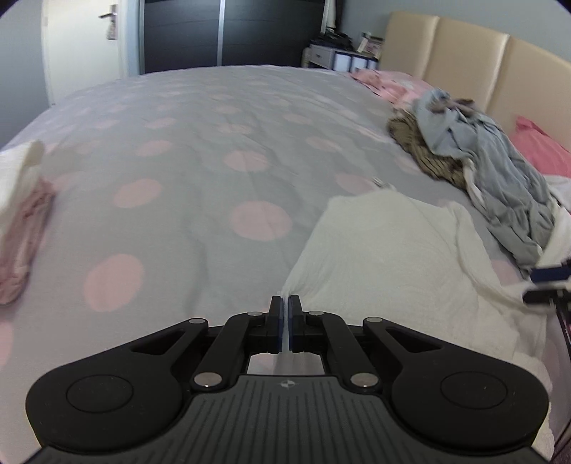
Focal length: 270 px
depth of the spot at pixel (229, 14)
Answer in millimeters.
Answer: Around 1573 mm
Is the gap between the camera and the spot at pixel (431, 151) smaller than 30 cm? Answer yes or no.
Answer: No
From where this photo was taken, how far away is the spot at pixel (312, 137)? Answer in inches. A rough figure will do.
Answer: Around 20 in
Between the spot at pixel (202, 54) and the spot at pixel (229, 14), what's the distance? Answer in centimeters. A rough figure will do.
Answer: Around 42 cm
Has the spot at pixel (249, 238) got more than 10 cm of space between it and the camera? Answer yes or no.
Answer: Yes
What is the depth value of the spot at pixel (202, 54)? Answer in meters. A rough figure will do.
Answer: Around 1.77 m
